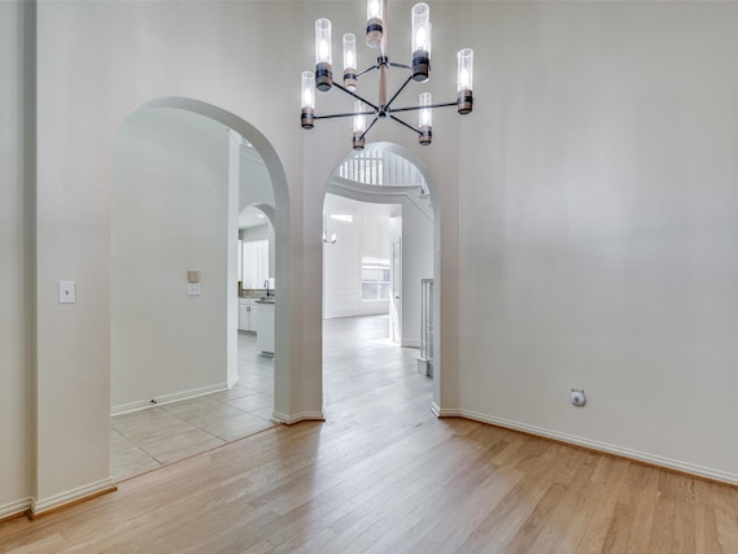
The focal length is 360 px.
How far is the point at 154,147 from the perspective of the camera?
3.42 metres

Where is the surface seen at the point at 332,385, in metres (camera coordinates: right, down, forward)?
(-0.43, 1.27, 4.22)

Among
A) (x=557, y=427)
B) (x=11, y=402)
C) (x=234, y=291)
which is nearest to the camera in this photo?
(x=11, y=402)

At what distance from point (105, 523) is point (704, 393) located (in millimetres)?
3487

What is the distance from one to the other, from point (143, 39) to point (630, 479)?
402 cm

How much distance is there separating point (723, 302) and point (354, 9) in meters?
3.51

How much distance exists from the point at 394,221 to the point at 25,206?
7028mm

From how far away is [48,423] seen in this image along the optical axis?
72.2 inches

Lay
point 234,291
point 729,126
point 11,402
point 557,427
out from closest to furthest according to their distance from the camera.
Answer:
point 11,402
point 729,126
point 557,427
point 234,291

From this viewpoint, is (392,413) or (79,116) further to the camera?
(392,413)

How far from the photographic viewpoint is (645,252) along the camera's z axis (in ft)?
8.30

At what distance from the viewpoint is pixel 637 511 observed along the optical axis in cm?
198

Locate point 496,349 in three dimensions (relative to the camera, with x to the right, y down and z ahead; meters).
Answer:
(1.07, 0.62, 3.14)

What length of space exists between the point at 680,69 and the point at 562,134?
2.36ft

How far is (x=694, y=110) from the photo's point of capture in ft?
7.86

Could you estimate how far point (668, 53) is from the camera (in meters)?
2.49

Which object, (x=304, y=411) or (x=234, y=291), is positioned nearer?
(x=304, y=411)

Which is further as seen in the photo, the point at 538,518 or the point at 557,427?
the point at 557,427

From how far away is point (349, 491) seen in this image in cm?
209

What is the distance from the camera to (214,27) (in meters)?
2.54

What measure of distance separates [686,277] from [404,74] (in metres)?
2.67

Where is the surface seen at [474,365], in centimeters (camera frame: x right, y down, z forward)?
(92, 78, 325)

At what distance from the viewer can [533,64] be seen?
117 inches
